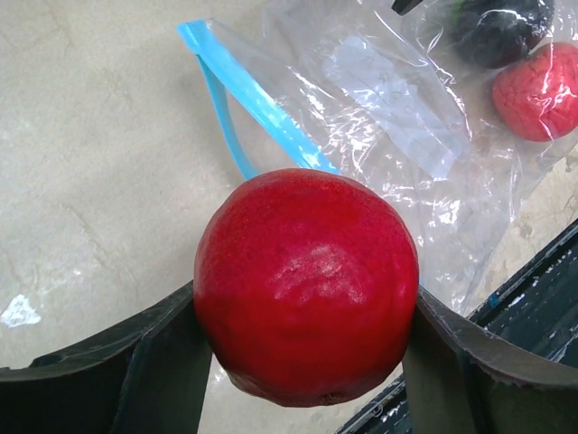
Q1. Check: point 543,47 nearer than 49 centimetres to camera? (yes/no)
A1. Yes

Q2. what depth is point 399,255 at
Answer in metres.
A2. 0.108

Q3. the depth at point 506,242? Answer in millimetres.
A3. 302

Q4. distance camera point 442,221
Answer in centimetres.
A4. 28.7

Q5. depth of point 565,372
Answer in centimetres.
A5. 5.8

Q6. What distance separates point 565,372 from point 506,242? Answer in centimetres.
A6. 27.9

